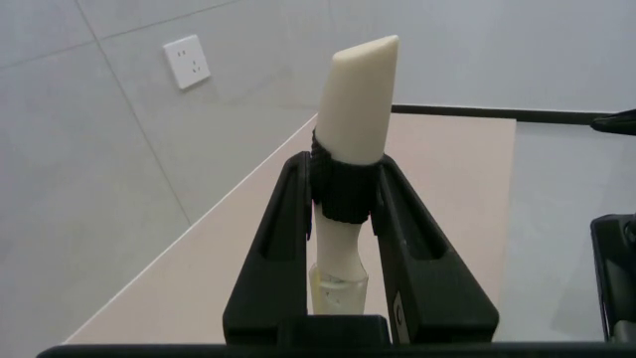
(1) Please report the distance between the lens and pixel (449, 61).
Solution: Approximately 204 cm
(2) Please compute the straight-line distance between pixel (560, 115) and pixel (449, 61).
Solution: Approximately 85 cm
(3) Depth of pixel (466, 256) from the viewer?
Solution: Approximately 56 cm
